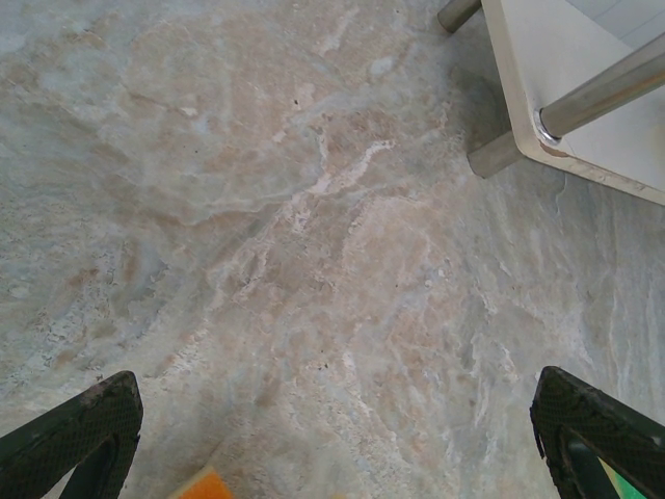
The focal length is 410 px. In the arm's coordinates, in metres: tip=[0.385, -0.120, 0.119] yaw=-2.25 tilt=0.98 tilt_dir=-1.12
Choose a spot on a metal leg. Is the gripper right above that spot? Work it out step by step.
Metal leg: pixel (500, 153)
Where the gripper would land: (204, 401)
Offset right in the image ≈ 0.205 m
Offset up in the image ≈ 0.186 m
Image right, in the arm's axes = (cos(yaw), sin(yaw)) = (cos(-2.25), sin(-2.25)) = (-0.628, -0.778)
Image up, in the arm's axes = (-sin(yaw), cos(yaw)) = (0.778, -0.628)
Move = offset right · image right + offset up · image up = 0.205 · (-0.628, -0.778) + 0.186 · (0.778, -0.628) = (0.016, -0.276) m
New position = tip + move = (0.385, -0.120) + (0.016, -0.276) = (0.401, -0.396) m
Distance to move = √(0.016² + (-0.276)²) = 0.276 m
Lined up (within 0.02 m)? 0.276 ≥ 0.02, so no
